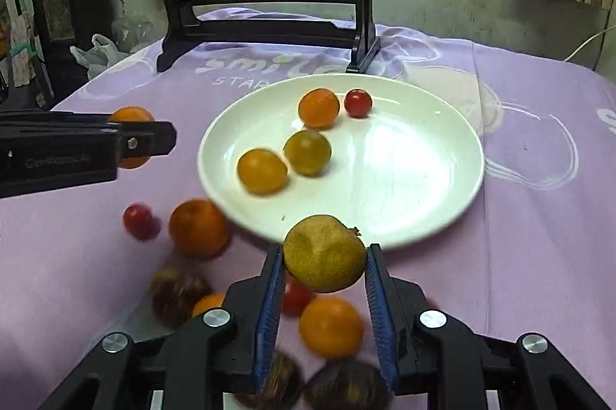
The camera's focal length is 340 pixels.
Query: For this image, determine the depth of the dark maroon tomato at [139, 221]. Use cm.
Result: Roughly 25.0 cm from the viewpoint.
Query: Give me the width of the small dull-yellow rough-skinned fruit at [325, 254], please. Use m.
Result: I'd say 0.028 m.
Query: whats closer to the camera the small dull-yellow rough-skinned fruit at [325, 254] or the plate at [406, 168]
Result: Closer: the small dull-yellow rough-skinned fruit
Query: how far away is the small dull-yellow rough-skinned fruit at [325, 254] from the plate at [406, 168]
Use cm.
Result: My estimate is 21.7 cm.
